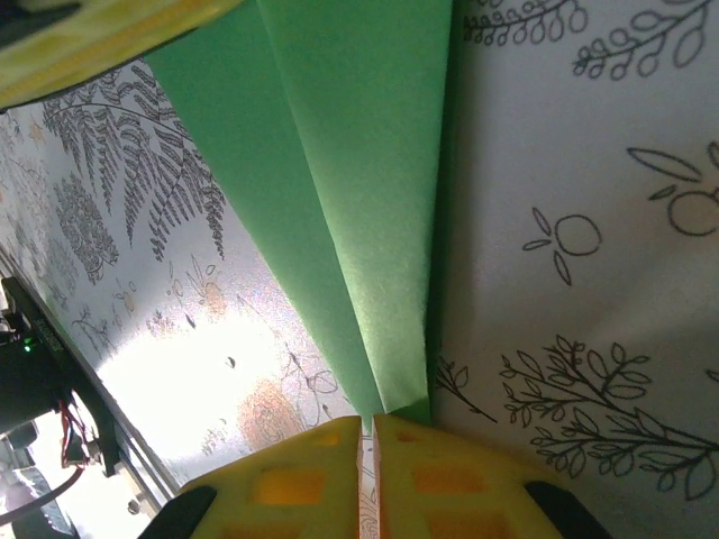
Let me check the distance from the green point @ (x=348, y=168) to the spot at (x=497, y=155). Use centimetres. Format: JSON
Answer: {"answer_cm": 2.5}
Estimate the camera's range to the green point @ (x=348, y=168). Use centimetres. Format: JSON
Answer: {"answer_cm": 7.4}
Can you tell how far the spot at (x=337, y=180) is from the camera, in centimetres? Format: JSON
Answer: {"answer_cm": 7.7}
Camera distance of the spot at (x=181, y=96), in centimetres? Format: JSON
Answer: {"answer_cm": 9.8}
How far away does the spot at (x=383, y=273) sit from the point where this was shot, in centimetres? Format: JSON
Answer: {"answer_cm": 7.8}
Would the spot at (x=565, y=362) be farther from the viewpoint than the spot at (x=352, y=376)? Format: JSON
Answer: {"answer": false}
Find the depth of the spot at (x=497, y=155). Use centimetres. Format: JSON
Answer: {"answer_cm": 6.2}
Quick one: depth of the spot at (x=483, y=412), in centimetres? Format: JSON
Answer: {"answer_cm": 7.7}
